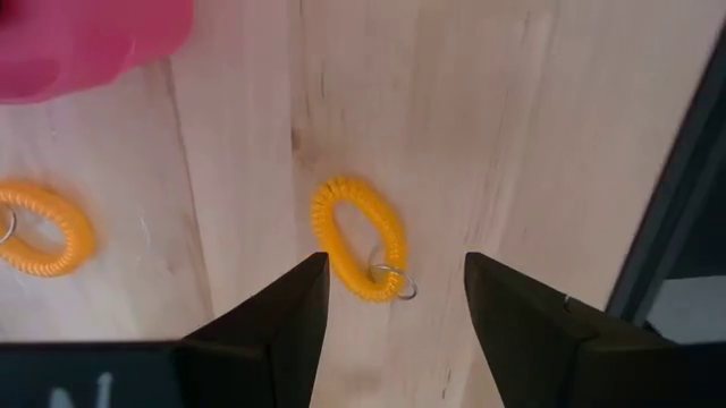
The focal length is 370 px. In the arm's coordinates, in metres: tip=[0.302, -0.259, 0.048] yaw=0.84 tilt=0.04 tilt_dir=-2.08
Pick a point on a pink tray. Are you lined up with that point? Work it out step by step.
Pink tray: pixel (74, 41)
Going straight down, the gripper lands at: (394, 207)
Gap right in the picture ≈ -0.076 m
Gap up in the picture ≈ 0.064 m
Picture right, in the arm's axes = (cos(yaw), sin(yaw)) = (cos(0.84), sin(0.84)) = (0.667, 0.745)
Picture up, in the arm's axes = (-sin(yaw), cos(yaw)) = (-0.745, 0.667)
Move = gap right × picture right + gap up × picture up = -0.076 × (0.667, 0.745) + 0.064 × (-0.745, 0.667) = (-0.098, -0.014) m
New position = tip + move = (0.302, -0.259) + (-0.098, -0.014) = (0.204, -0.273) m
Distance to move = √((-0.098)² + (-0.014)²) = 0.099 m
Lined up (within 0.02 m)? 0.099 ≥ 0.02, so no
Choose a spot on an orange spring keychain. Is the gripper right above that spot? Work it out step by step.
Orange spring keychain: pixel (20, 194)
Going straight down, the gripper lands at: (394, 207)
Gap right in the picture ≈ -0.169 m
Gap up in the picture ≈ 0.006 m
Picture right, in the arm's axes = (cos(yaw), sin(yaw)) = (cos(0.84), sin(0.84)) = (0.667, 0.745)
Picture up, in the arm's axes = (-sin(yaw), cos(yaw)) = (-0.745, 0.667)
Move = gap right × picture right + gap up × picture up = -0.169 × (0.667, 0.745) + 0.006 × (-0.745, 0.667) = (-0.117, -0.122) m
New position = tip + move = (0.302, -0.259) + (-0.117, -0.122) = (0.185, -0.381) m
Distance to move = √((-0.117)² + (-0.122)²) = 0.169 m
Lined up (within 0.02 m)? 0.169 ≥ 0.02, so no
